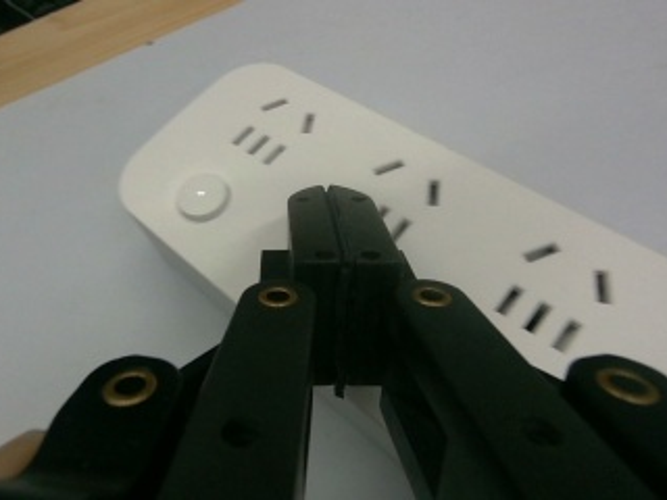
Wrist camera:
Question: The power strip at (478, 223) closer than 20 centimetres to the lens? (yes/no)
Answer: yes

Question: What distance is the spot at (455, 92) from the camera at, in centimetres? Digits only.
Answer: 17.9

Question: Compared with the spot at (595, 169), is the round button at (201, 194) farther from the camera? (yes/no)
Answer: no

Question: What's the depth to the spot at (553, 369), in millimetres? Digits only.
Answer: 98

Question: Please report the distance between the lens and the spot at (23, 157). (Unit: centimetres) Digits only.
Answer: 18.8

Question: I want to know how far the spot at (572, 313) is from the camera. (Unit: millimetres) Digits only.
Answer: 104

